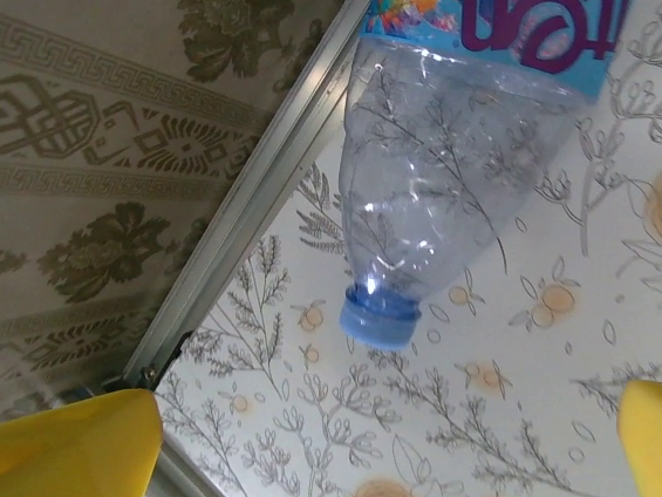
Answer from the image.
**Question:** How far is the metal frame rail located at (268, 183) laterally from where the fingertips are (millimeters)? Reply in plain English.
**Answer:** For the metal frame rail located at (268, 183): 60 mm left.

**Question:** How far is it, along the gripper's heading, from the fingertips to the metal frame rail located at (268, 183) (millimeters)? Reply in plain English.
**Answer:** The metal frame rail located at (268, 183) is 163 mm ahead.

